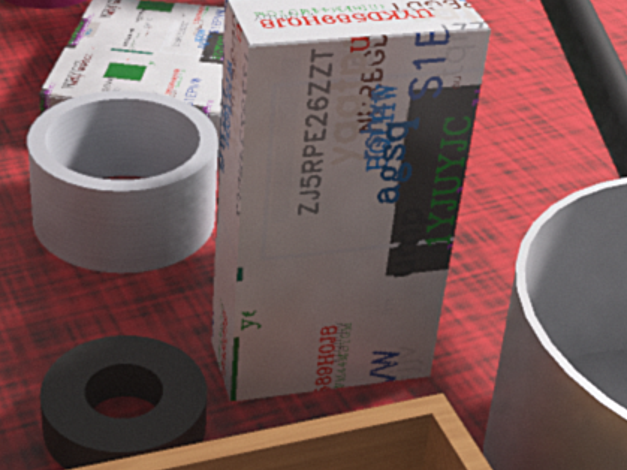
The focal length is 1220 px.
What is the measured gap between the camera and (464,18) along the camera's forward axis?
447 millimetres

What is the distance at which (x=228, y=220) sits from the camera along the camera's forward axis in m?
0.484

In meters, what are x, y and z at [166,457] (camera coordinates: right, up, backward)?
(-0.047, -0.070, -0.387)

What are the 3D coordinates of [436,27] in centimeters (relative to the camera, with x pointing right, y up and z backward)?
(4.4, 7.4, -43.9)

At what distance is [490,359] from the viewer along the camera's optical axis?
1.821ft

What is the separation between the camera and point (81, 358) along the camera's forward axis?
1.658 feet

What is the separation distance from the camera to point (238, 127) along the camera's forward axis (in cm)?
44.7

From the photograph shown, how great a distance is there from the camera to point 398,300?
0.510 m

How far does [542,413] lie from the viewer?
0.430 metres

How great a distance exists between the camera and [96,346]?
51.2 cm

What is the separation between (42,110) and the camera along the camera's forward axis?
664 millimetres
